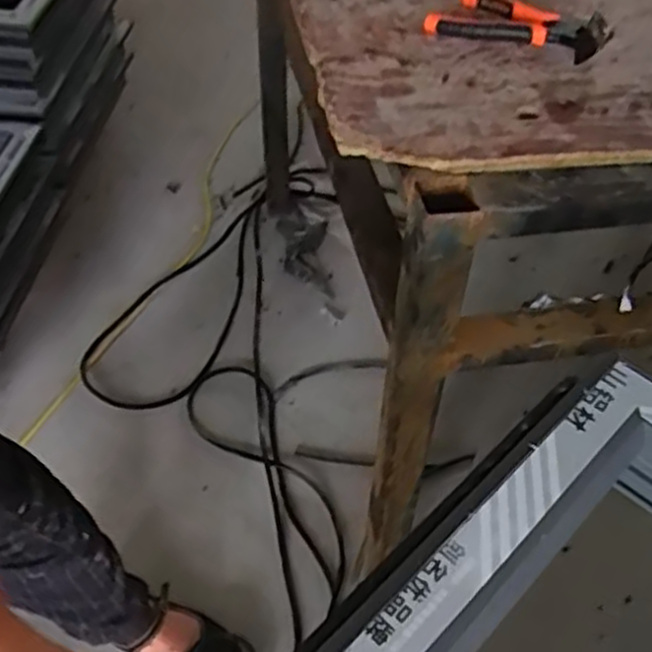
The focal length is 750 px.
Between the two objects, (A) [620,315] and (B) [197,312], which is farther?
(B) [197,312]

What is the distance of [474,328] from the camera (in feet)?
2.37

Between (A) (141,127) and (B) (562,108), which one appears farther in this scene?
(A) (141,127)

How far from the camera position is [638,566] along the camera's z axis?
112.1cm

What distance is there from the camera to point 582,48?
0.71 m

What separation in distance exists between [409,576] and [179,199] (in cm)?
150.4

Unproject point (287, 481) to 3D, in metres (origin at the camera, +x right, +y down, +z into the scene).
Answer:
(-0.065, 0.264, 1.255)

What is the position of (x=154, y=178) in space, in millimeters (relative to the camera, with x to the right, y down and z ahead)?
(-383, -327, 1744)

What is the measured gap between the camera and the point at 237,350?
1451mm

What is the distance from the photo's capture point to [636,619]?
1074mm

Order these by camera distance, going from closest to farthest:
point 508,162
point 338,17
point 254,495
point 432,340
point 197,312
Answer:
point 508,162 → point 432,340 → point 338,17 → point 254,495 → point 197,312

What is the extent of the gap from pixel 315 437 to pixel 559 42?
795 millimetres

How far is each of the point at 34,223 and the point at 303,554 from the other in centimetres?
78.1

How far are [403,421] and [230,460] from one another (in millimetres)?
581

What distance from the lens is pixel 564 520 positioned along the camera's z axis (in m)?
0.34

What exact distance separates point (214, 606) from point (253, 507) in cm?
18.0

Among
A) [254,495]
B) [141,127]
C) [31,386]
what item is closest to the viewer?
[254,495]

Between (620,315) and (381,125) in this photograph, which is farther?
(620,315)

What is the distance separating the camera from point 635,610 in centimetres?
108.5

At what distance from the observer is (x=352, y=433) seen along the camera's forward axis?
1299 mm

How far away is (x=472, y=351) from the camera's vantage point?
0.71 metres

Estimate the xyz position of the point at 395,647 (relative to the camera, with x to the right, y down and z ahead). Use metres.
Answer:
(0.028, 0.132, 0.296)

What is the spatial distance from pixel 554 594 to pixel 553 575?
0.097 ft
